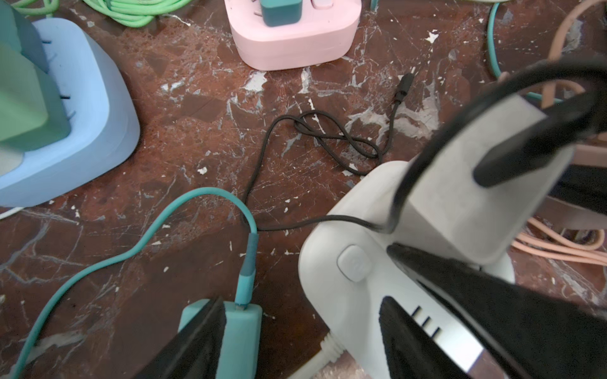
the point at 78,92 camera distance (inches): 5.0
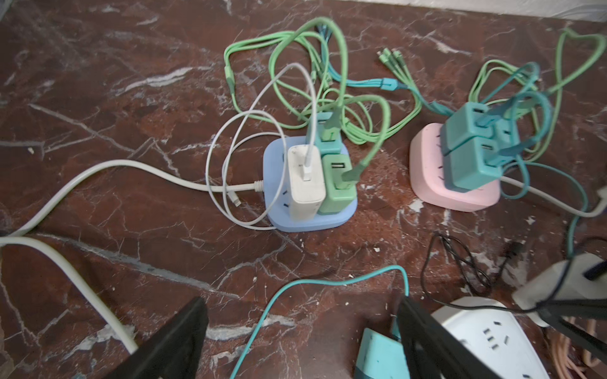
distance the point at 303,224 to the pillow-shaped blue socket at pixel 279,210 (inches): 1.1
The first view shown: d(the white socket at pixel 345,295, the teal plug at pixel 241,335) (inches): 2.2
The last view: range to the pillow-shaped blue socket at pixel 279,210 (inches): 8.4
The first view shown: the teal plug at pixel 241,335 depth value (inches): 4.3
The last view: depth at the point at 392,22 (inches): 15.2
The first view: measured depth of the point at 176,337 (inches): 2.8
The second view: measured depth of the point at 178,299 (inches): 8.1
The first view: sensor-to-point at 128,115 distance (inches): 5.6
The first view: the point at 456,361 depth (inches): 4.1
